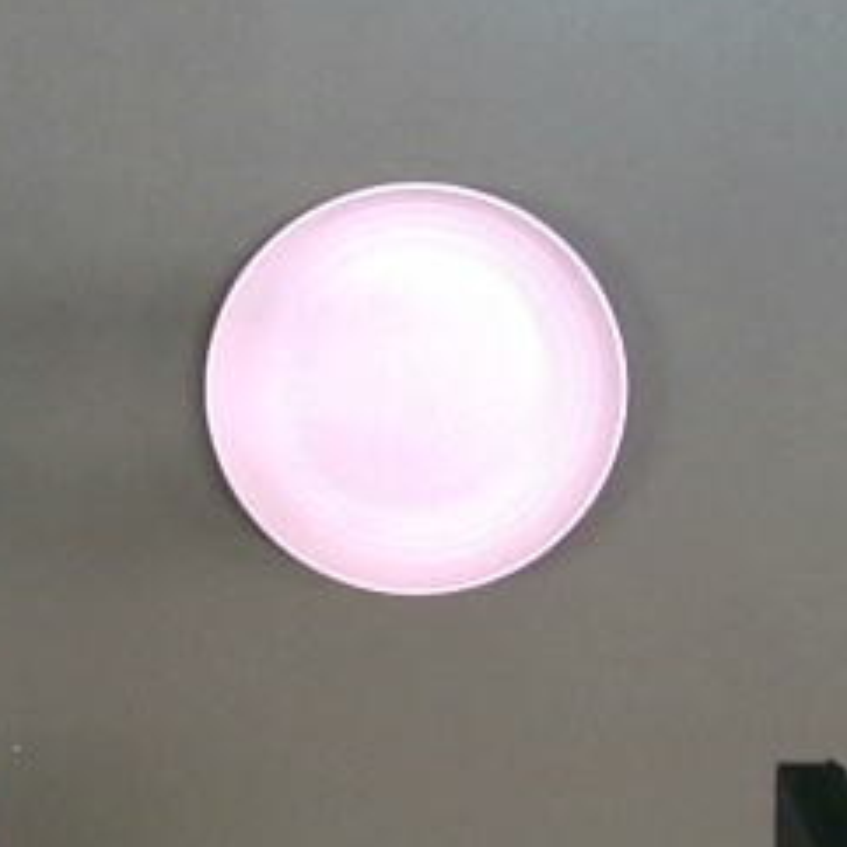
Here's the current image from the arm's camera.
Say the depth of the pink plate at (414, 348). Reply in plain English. From where the picture was taken, the pink plate at (414, 348) is about 25.4 inches away.
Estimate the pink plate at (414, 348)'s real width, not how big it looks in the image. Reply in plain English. The pink plate at (414, 348) measures 7.7 inches across.
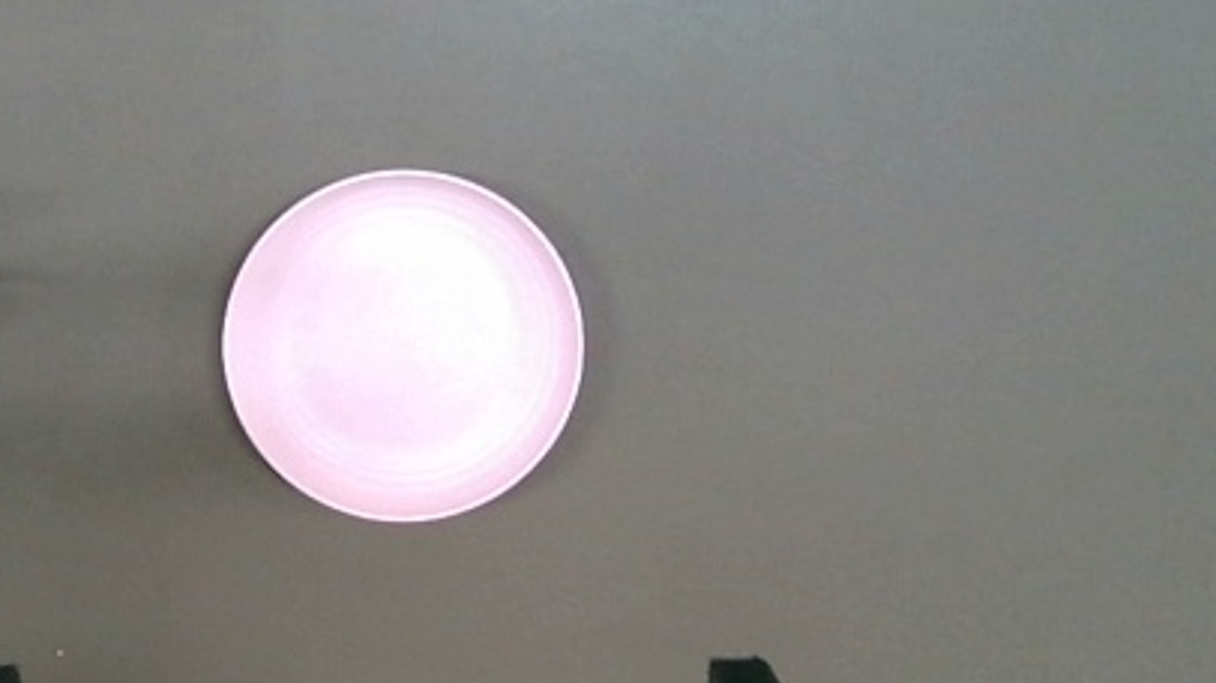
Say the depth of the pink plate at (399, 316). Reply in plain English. From where the picture was taken, the pink plate at (399, 316) is about 25.5 inches away.
